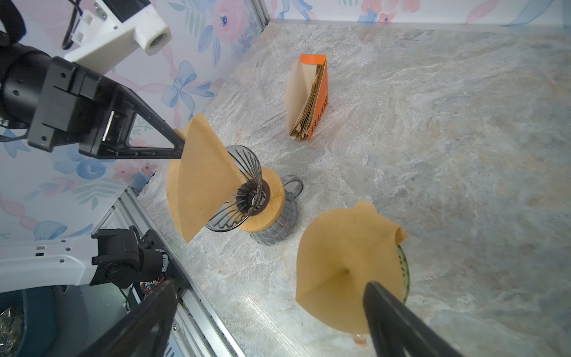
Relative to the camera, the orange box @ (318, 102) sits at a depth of 40.5 cm.
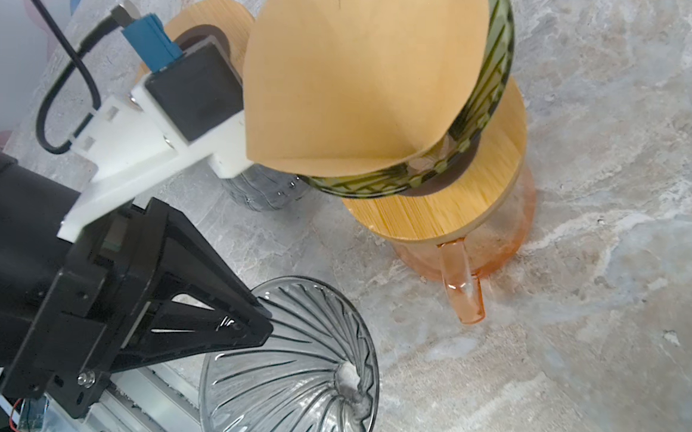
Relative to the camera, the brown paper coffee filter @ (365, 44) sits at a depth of 14.7 cm.
